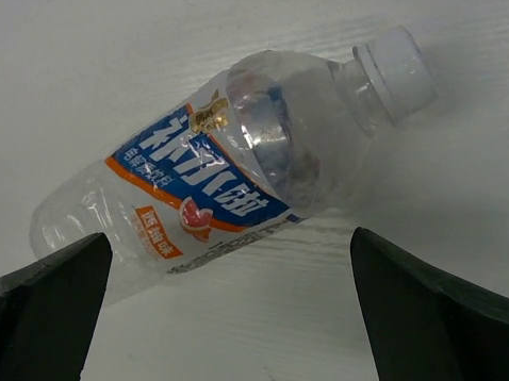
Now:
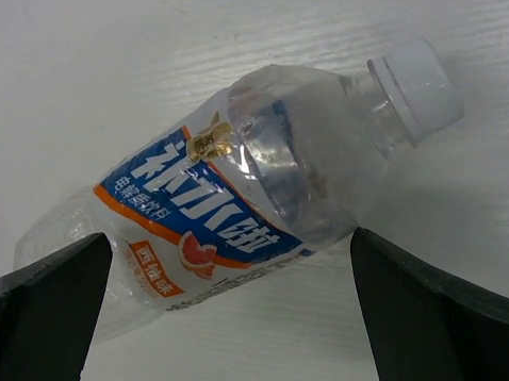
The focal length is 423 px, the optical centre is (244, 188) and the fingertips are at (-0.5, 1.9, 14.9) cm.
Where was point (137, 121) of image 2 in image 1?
[147, 103]
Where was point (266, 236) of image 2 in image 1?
[257, 200]
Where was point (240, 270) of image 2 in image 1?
[233, 234]
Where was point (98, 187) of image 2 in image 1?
[109, 159]
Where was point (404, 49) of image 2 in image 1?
[384, 37]
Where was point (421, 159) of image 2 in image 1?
[405, 140]
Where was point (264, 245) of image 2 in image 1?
[255, 209]
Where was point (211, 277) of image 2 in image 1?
[208, 240]
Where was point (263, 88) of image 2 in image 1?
[258, 70]
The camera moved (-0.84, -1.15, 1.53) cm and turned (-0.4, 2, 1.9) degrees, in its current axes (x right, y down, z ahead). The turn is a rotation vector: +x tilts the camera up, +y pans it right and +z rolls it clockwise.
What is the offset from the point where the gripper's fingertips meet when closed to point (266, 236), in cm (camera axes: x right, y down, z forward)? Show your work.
Match in image 1: (257, 200)
Lens distortion: small
With the camera's turn undone = (257, 200) rotated by (0.4, -2, -1.9) degrees = (243, 197)
Disparity in y = 197 - 236 = -39 px
Pixels from centre = 197 - 188 = 9 px
Depth = (focal length * move down - pixels from centre * move ahead) / disparity = (423 * (-1.15) - 9 * 1.53) / (-39) = (-486.45 - 13.77) / (-39) = -500.22 / (-39) = 12.8 cm
Right of the camera = (x - centre x) * depth / focal length = (266 - 244) * 12.8 / 423 = 0.7 cm
Down from the camera = (y - centre y) * depth / focal length = (236 - 188) * 12.8 / 423 = 1.5 cm
From the fingertips = (right, down, depth) - fingertips = (0.7, 1.5, 12.8) - (-0.5, 1.9, 14.9) = (1.2, -0.4, -2.1) cm
Would closing now pinch that exact spot? no
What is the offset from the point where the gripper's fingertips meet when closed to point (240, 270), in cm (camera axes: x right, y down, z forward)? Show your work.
Match in image 1: (233, 234)
Lens distortion: small
With the camera's turn undone = (233, 234) rotated by (0.4, -2, -1.9) degrees = (220, 232)
Disparity in y = 232 - 270 = -38 px
Pixels from centre = 232 - 188 = 44 px
Depth = (focal length * move down - pixels from centre * move ahead) / disparity = (423 * (-1.15) - 44 * 1.53) / (-38) = (-486.45 - 67.32) / (-38) = -553.77 / (-38) = 14.6 cm
Right of the camera = (x - centre x) * depth / focal length = (240 - 244) * 14.6 / 423 = -0.1 cm
Down from the camera = (y - centre y) * depth / focal length = (270 - 188) * 14.6 / 423 = 2.8 cm
From the fingertips = (right, down, depth) - fingertips = (-0.1, 2.8, 14.6) - (-0.5, 1.9, 14.9) = (0.4, 0.9, -0.3) cm
Would closing now pinch that exact spot? yes
